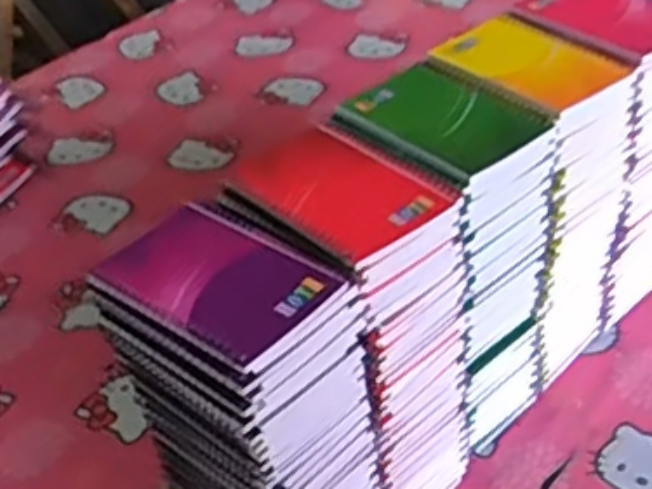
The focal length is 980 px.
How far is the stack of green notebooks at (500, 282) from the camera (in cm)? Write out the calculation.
Edges: (396, 75), (534, 402)
Actual size: about 27.2 cm
Size in the image = sqrt((534 - 396)^2 + (402 - 75)^2) = 355 px
Distance = focal length * actual size / size in the image = 980 * 27.2 / 355 = 75.1 cm
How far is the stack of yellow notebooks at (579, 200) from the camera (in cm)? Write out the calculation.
Edges: (488, 20), (593, 339)
Actual size: about 27.1 cm
Size in the image = sqrt((593 - 488)^2 + (339 - 20)^2) = 336 px
Distance = focal length * actual size / size in the image = 980 * 27.1 / 336 = 79.0 cm
